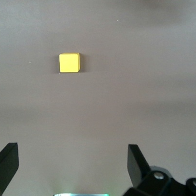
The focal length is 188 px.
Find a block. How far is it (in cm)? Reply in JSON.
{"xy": [69, 63], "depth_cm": 50.5}
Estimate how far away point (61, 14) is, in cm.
52.4
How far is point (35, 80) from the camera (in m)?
0.57
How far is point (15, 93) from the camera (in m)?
0.59
